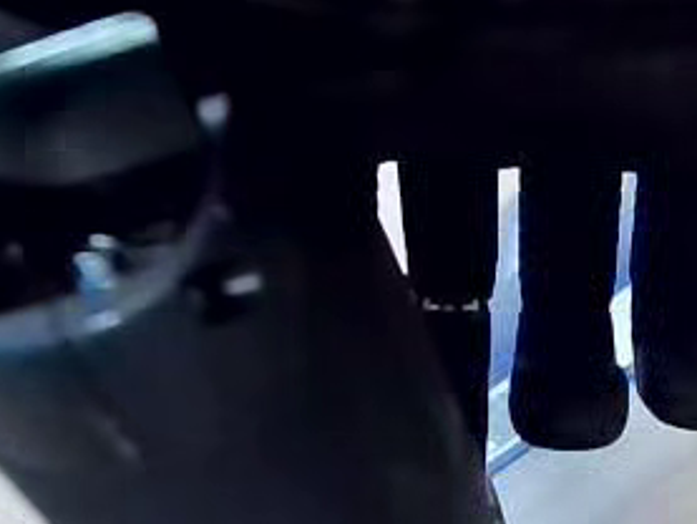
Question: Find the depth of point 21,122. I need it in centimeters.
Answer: Approx. 5.5 cm.

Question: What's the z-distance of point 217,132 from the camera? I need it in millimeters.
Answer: Approx. 53 mm.

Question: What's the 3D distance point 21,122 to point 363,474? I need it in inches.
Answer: Approx. 1.3 in.

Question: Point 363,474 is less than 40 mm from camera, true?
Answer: No.

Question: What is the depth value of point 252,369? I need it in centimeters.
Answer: Approx. 5.5 cm.

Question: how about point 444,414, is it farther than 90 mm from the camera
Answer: No.

